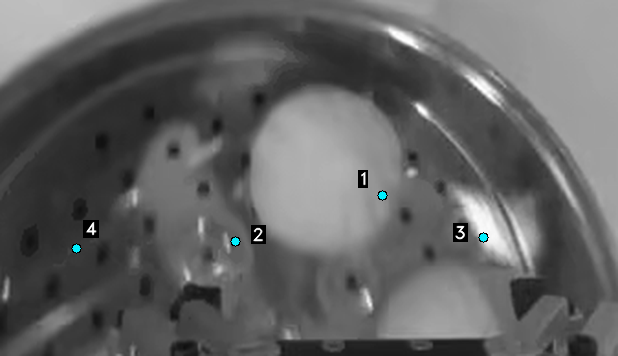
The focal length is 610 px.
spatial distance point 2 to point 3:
123 millimeters.
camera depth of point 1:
267 millimeters.
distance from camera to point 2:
292 millimeters.
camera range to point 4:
278 millimeters.
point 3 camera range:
305 millimeters.
